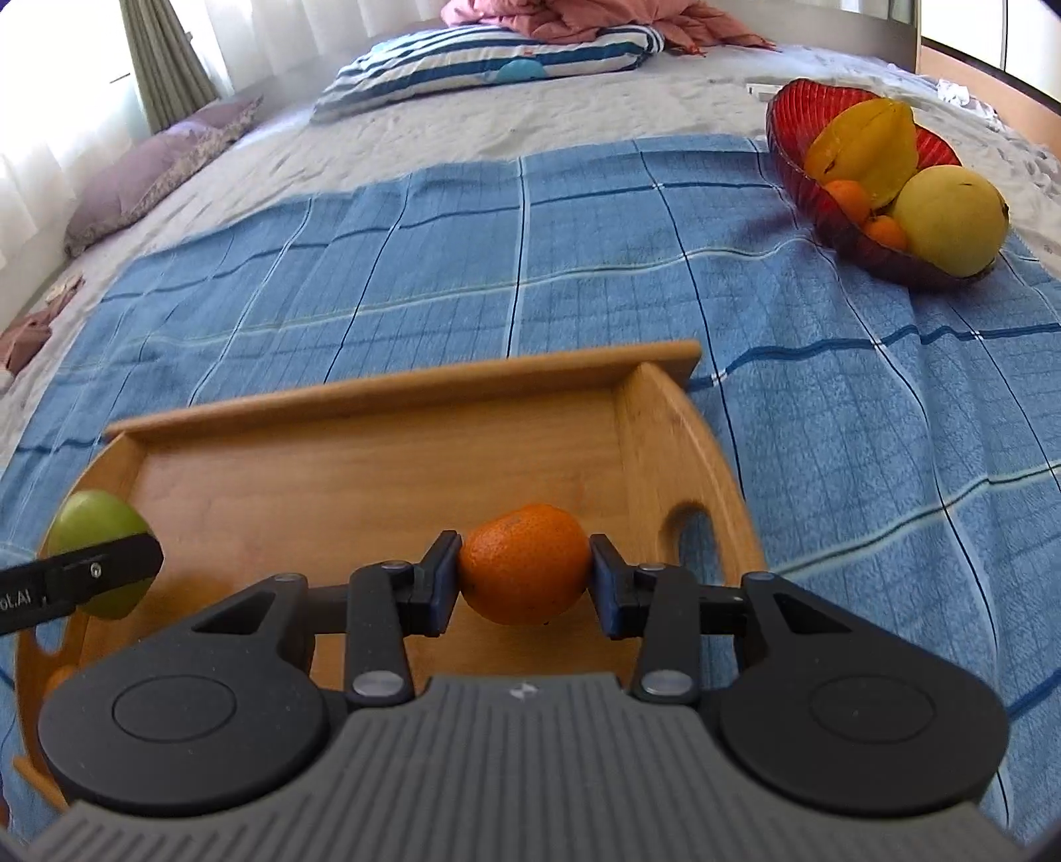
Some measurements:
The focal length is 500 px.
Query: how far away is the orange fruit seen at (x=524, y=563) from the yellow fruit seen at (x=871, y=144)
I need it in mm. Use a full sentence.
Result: The real-world distance between the yellow fruit seen at (x=871, y=144) and the orange fruit seen at (x=524, y=563) is approximately 370 millimeters.
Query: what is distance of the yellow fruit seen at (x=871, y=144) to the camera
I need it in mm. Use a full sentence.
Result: The z-distance from the camera to the yellow fruit seen at (x=871, y=144) is 250 millimeters.
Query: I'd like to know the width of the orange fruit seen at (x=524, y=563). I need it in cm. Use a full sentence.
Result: Side to side, the width of the orange fruit seen at (x=524, y=563) is about 3.4 centimeters.
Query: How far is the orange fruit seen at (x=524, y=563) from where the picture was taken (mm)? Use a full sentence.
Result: The estimated depth of the orange fruit seen at (x=524, y=563) from the camera is 113 millimeters.
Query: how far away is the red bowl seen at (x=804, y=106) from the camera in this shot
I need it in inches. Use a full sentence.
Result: Relative to the camera, the red bowl seen at (x=804, y=106) sits at a depth of 11.5 inches.
